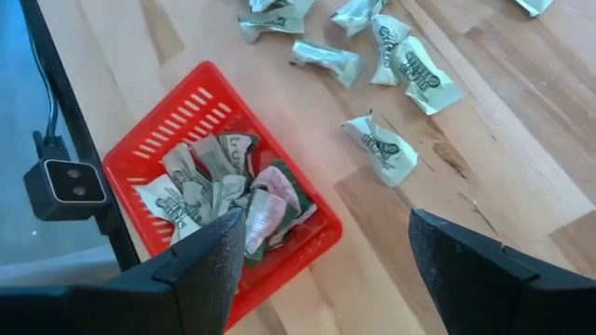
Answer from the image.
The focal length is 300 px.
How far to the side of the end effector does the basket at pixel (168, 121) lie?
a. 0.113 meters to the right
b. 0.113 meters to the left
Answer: b
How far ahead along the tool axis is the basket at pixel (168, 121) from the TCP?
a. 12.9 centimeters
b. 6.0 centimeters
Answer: a
